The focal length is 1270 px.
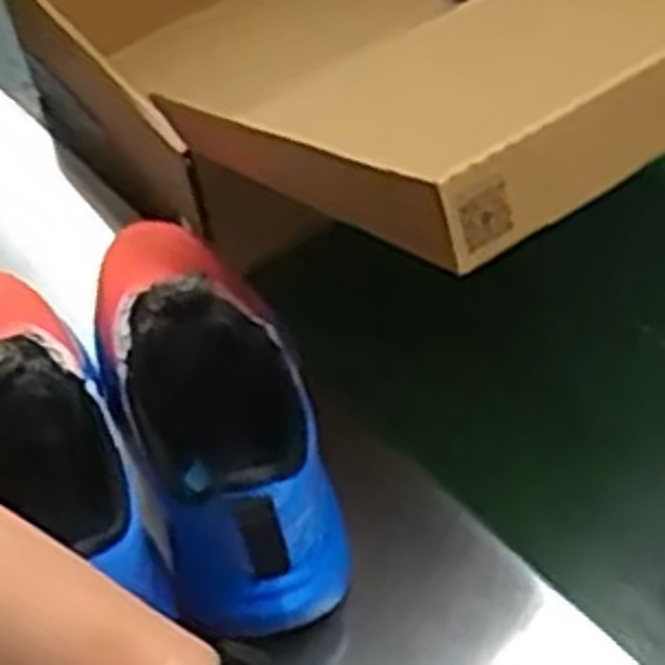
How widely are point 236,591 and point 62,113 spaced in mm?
404

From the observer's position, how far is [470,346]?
2.274 feet

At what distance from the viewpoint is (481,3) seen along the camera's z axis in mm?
757

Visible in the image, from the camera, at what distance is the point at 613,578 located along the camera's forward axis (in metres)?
0.610

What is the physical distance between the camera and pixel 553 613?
57.3 centimetres

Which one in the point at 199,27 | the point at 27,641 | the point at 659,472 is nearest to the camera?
the point at 27,641

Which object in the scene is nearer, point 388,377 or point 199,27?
point 388,377

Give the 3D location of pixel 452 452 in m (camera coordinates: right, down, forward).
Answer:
(0.064, 0.064, 0.670)

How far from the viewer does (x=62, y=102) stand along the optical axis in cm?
80.8

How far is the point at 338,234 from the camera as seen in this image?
2.347 feet

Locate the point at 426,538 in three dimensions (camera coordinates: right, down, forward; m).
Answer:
(0.044, 0.097, 0.596)

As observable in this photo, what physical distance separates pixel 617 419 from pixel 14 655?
37.1 centimetres

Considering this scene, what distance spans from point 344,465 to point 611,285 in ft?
0.612

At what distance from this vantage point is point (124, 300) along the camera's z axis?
2.009 feet

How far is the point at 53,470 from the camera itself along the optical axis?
52.7 centimetres

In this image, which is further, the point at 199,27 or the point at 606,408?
the point at 199,27

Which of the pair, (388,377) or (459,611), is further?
(388,377)

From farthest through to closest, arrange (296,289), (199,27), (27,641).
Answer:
(199,27) > (296,289) > (27,641)

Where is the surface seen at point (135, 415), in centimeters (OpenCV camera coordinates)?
(-8.3, 3.5, 54.0)

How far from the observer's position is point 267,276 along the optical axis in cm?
71.1

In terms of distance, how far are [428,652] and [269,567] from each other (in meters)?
0.092

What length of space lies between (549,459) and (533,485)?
0.056ft

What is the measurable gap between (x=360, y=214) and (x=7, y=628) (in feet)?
0.701
